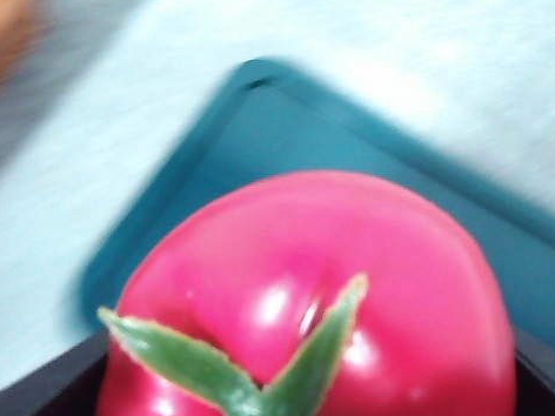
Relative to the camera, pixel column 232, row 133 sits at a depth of 26.8 cm.
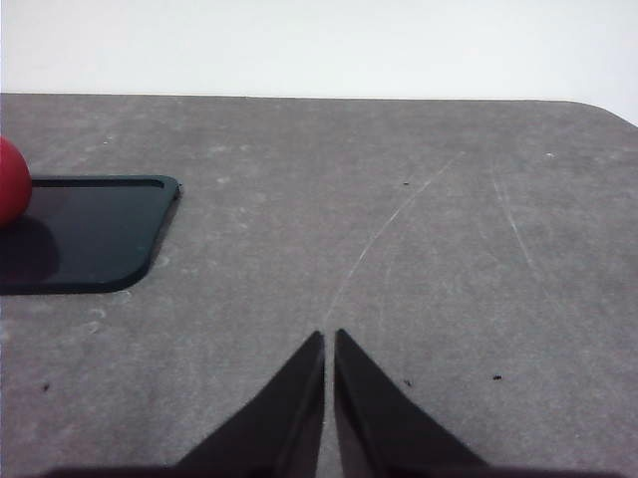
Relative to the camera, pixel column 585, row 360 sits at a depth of 27.5 cm.
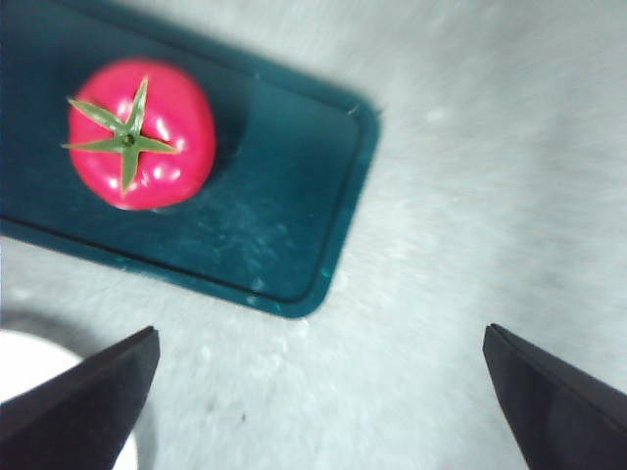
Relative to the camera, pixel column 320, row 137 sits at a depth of 31.0 cm.
